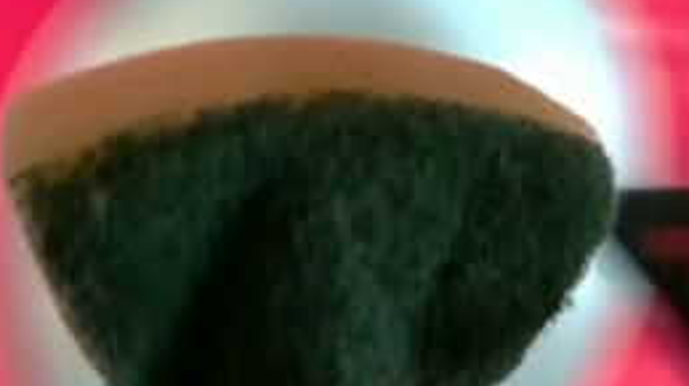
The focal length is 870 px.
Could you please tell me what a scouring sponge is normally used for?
It is normally used for scrubbing dishes and other surfaces clean.

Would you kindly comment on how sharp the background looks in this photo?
The background is blurry and out of focus.

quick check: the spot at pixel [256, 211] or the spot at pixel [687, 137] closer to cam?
The spot at pixel [256, 211].

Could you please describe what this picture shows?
It is a close-up of a sponge with a dark green scouring face and an orange-brown edge, in front of a blurry, pale rounded object on a bright pink-red background.

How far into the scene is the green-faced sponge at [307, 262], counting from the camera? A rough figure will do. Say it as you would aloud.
Eight centimetres.

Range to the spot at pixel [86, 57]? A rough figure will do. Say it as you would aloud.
Nineteen centimetres.

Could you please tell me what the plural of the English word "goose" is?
Geese

